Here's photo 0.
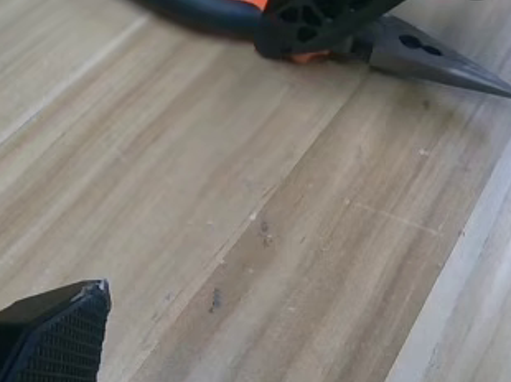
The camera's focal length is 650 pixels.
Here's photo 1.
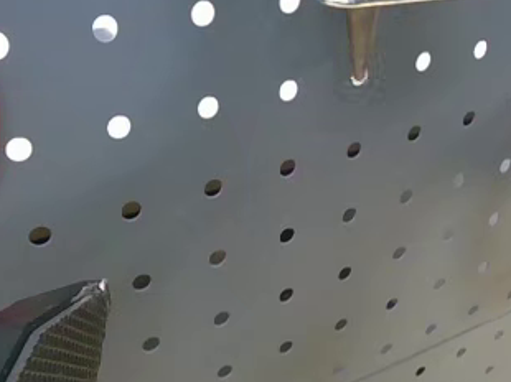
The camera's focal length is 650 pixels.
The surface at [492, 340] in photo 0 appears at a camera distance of 183 millimeters.
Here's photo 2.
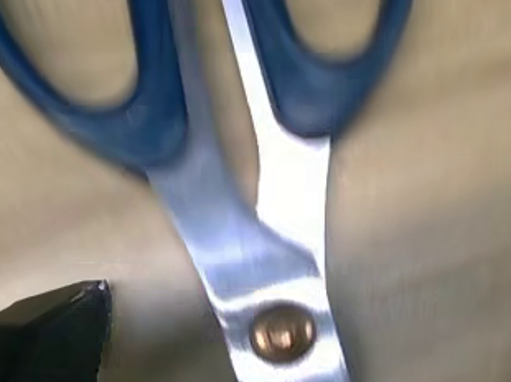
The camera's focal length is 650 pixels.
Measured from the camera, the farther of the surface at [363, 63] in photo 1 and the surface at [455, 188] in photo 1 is the surface at [455, 188] in photo 1.
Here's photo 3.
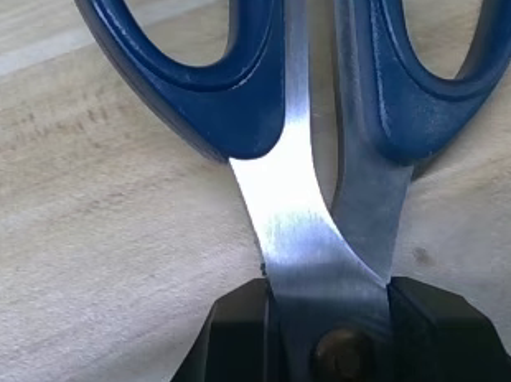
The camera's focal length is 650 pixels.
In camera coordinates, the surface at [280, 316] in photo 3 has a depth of 92 millimeters.
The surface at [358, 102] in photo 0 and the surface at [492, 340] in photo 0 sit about 94 millimeters from each other.
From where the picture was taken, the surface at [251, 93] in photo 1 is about 170 millimeters away.
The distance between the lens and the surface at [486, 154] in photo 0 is 225 millimeters.
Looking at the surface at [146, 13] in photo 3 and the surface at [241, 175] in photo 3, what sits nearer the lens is the surface at [241, 175] in photo 3.
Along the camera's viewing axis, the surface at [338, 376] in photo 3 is 91 millimeters out.
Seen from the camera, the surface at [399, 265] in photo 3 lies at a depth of 108 millimeters.
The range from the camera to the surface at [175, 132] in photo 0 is 216 millimeters.
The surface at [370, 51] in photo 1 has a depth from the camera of 182 millimeters.
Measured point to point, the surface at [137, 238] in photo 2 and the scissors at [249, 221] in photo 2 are 20 millimeters apart.
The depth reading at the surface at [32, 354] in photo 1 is 74 millimeters.
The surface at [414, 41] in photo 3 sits 119 millimeters from the camera.
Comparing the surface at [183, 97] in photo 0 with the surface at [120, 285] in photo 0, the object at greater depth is the surface at [183, 97] in photo 0.
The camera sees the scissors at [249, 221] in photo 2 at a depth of 106 millimeters.
